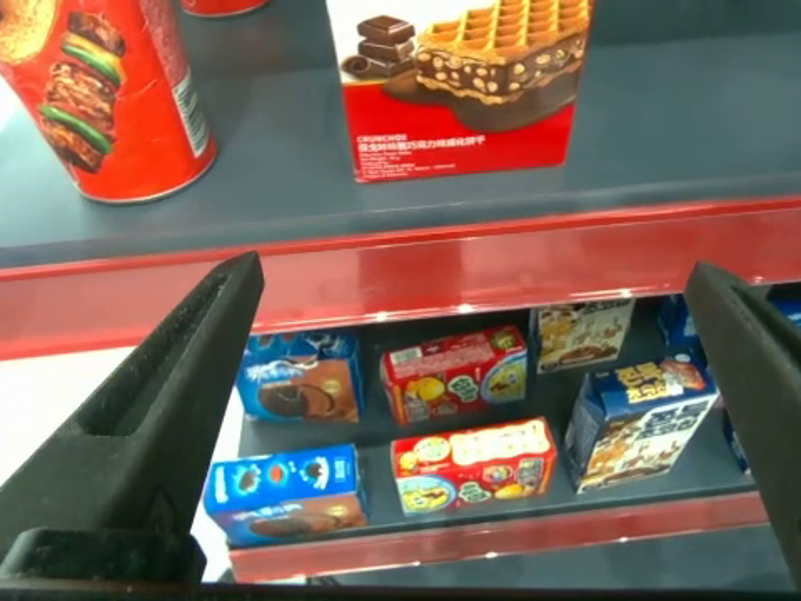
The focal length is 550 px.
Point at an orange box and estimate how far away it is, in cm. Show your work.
Position in the image: (461, 468)
Edges: (396, 479), (556, 454)
Size in pixels = sqrt((556 - 396)^2 + (479 - 454)^2) = 162 px
Real size ≈ 13.9 cm
Depth = focal length * real size / size in pixels = 550 * 13.9 / 162 = 47.2 cm
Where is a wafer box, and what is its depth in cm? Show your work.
Position in the image: (458, 67)
Edges: (342, 90), (576, 90)
Size in pixels = 576 - 342 = 234 px
Real size ≈ 8.9 cm
Depth = focal length * real size / size in pixels = 550 * 8.9 / 234 = 20.9 cm
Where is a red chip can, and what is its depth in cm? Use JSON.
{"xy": [87, 55], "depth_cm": 19.3}
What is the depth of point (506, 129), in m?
0.220
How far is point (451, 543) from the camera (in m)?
0.510
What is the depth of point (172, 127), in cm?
22.1
